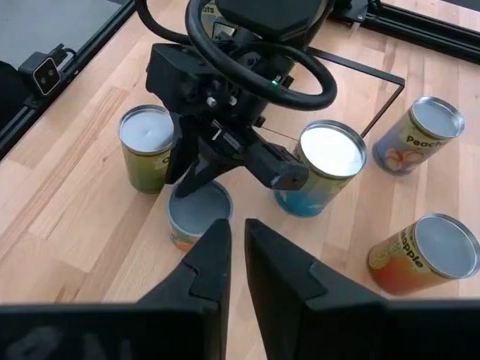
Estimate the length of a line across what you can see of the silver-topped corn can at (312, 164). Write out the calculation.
Actual size ≈ 6.1 cm
Endpoints: (295, 147), (340, 190)
Apparent size = √((340 - 295)² + (190 - 147)²) = 62 px
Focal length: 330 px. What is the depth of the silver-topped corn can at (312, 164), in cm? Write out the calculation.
Distance = focal length × actual size / apparent size = 330 × 6.1 / 62 = 32.5 cm
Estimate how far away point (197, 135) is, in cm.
29.1
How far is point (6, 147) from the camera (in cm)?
44.8
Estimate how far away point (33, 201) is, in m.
0.41
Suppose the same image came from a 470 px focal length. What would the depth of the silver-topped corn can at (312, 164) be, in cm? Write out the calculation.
Distance = focal length × actual size / apparent size = 470 × 6.1 / 62 = 46.2 cm
